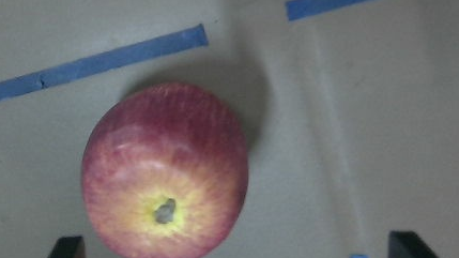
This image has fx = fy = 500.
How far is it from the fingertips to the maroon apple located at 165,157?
50 mm

